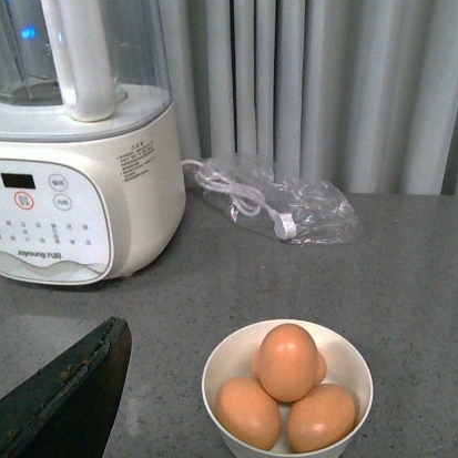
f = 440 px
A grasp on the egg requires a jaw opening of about 1.8 inches.
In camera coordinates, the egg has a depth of 11.5 inches.
